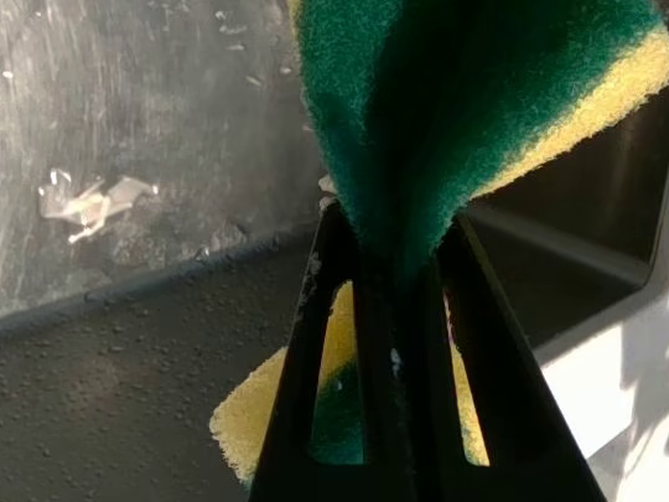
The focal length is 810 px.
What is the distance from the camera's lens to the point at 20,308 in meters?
0.455

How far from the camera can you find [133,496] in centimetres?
35.2

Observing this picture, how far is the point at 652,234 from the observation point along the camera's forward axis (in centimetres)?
54.3

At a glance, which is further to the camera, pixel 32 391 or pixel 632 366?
pixel 632 366

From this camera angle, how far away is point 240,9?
504 millimetres

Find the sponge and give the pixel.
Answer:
[442,67]

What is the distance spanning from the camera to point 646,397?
578 millimetres

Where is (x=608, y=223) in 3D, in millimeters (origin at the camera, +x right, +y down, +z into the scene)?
(189, -18, 561)

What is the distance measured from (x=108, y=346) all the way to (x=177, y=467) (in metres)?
0.105

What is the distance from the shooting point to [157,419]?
0.399 m

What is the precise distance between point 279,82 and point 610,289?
0.848ft

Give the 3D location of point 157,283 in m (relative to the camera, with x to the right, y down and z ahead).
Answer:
(-0.111, 0.021, 0.509)

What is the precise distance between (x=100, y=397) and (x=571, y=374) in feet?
0.871

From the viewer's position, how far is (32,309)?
1.507 feet

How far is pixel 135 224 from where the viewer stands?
491 mm

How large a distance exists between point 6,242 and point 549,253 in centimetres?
35.9

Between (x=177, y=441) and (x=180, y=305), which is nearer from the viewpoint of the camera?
(x=177, y=441)
